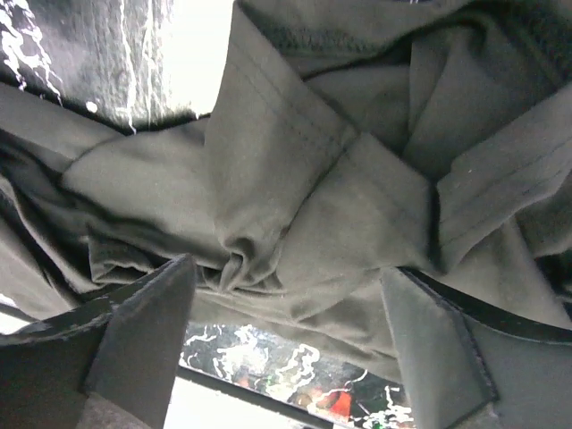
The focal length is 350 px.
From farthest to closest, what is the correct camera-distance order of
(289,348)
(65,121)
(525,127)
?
(289,348), (65,121), (525,127)

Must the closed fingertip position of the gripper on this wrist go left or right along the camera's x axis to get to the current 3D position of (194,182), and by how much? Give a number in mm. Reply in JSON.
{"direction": "left", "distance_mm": 42}

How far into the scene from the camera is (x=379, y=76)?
0.389 feet

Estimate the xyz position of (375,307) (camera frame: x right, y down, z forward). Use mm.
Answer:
(47, 48, 189)

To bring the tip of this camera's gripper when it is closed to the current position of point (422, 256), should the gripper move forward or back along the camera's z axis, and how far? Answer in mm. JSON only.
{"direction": "back", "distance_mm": 21}

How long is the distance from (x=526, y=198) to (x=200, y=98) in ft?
0.40

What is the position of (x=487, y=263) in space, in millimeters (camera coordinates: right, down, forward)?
(76, 17, 133)

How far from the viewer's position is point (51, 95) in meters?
0.16

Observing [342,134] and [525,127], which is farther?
[342,134]

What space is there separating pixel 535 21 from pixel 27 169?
0.735ft

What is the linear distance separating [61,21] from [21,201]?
96 millimetres

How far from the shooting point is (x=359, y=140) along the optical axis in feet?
0.42

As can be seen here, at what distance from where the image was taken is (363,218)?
0.14m

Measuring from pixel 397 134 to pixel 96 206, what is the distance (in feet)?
0.51

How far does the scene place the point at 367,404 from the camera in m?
0.32

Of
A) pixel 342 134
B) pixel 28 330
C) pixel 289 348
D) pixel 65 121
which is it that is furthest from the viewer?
pixel 289 348

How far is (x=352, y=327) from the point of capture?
19.5 cm

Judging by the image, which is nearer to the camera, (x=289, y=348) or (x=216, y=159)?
(x=216, y=159)

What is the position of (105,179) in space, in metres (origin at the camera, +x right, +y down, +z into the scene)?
(-0.091, -0.019, 0.171)

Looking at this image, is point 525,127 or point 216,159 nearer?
point 525,127

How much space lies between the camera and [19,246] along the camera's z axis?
19.7 cm

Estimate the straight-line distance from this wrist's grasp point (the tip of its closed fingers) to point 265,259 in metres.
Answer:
0.02

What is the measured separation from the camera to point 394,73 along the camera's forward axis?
0.12 m

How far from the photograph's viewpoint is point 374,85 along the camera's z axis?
4.75 inches

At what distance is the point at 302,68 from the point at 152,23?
2.26 inches

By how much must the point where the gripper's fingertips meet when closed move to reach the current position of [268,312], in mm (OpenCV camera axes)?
(-10, 35, 53)
